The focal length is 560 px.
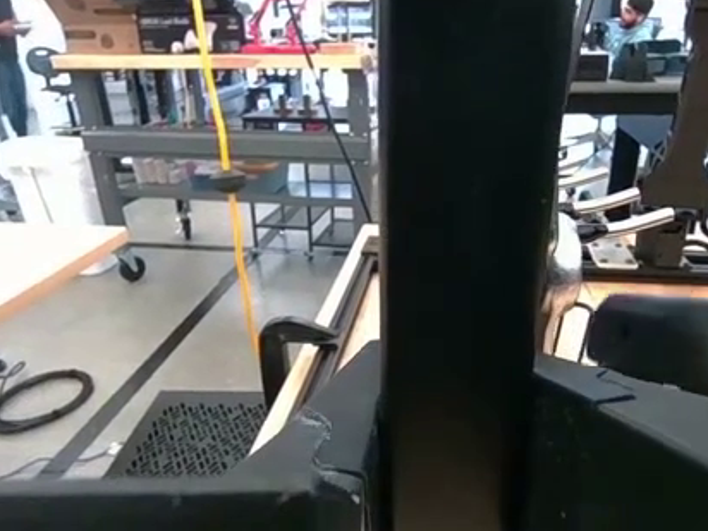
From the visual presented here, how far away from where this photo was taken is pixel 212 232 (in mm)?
3023

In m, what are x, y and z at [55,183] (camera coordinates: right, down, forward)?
(-1.130, -0.313, 2.192)

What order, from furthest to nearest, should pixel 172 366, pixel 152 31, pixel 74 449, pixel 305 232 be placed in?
pixel 305 232 → pixel 152 31 → pixel 172 366 → pixel 74 449

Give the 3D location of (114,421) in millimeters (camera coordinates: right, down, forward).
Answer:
(-687, 451, 1644)

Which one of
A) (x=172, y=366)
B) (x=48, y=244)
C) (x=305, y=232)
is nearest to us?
(x=48, y=244)

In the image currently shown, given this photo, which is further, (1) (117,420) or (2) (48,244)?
(1) (117,420)

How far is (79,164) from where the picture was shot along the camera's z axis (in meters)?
2.21

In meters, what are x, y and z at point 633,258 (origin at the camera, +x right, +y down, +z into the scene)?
(0.367, -0.009, 0.705)

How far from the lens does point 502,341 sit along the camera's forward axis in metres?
0.07

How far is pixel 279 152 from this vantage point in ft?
7.45

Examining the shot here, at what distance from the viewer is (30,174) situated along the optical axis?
7.094ft

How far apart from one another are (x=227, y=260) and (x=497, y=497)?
269.3 cm

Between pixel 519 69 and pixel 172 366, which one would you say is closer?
pixel 519 69

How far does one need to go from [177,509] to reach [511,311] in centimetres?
4.5

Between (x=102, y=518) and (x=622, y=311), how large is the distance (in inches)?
6.64

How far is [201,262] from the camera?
268.7 cm

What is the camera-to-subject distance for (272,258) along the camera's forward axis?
8.677 feet

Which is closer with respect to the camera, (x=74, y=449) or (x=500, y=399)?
(x=500, y=399)

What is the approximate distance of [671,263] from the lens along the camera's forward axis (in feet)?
2.24

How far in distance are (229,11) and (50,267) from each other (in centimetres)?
167.6

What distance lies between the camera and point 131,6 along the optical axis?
2274 millimetres

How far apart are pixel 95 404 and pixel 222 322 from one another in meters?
0.55
